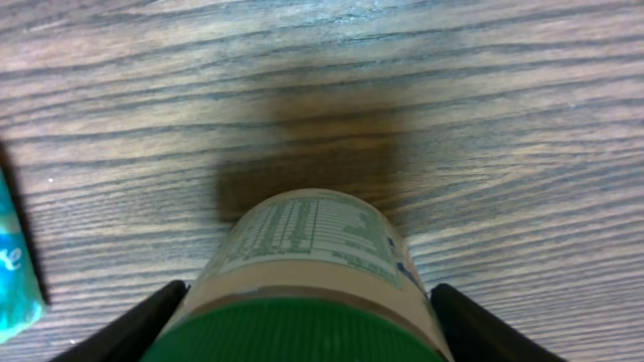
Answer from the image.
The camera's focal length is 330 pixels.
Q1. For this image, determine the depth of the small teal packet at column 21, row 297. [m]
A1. Close to 0.119 m.

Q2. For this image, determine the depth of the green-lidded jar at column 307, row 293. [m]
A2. Close to 0.062 m.

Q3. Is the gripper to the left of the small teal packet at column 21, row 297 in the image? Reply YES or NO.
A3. NO

